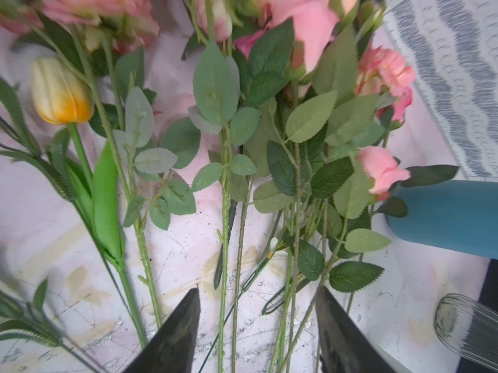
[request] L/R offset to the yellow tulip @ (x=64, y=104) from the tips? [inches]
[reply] Left: 5.3 inches
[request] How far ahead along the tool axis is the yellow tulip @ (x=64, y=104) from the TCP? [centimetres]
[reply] Around 9.1 centimetres
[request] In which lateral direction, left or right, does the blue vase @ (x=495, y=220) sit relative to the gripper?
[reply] Right
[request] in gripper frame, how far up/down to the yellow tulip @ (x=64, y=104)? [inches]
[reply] Up: 2.6 inches
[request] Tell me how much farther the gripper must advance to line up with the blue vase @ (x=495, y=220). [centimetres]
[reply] Around 12.6 centimetres
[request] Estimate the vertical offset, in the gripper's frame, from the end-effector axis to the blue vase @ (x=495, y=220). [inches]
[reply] Down: 2.1 inches
